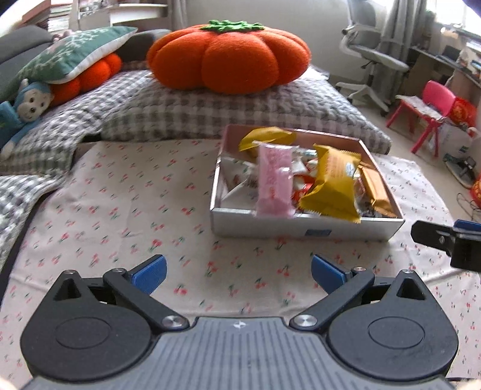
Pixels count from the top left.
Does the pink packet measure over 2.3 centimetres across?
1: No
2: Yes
2
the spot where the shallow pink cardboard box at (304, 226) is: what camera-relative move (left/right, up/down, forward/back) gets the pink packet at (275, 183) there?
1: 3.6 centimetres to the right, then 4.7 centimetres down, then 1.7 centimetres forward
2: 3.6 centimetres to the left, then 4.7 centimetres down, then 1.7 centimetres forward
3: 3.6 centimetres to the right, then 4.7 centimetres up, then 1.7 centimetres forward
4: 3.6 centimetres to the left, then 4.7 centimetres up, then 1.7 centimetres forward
1
